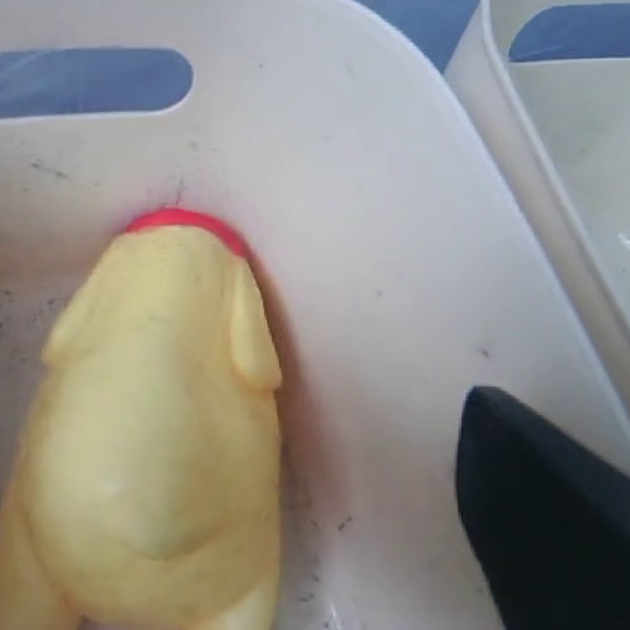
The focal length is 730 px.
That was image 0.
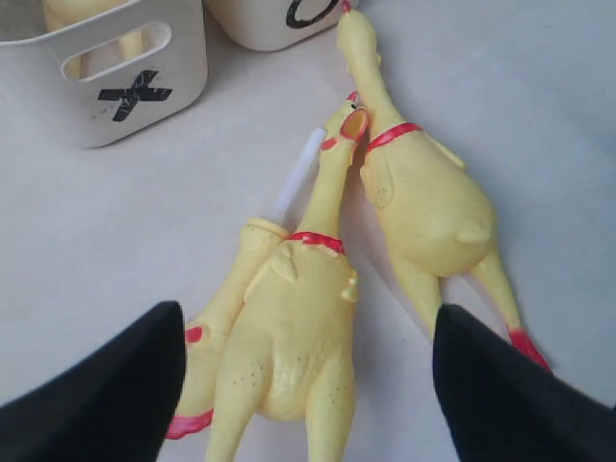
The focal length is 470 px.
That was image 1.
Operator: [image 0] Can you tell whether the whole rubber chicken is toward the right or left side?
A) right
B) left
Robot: B) left
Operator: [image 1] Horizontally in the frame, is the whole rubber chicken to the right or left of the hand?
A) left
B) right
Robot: B) right
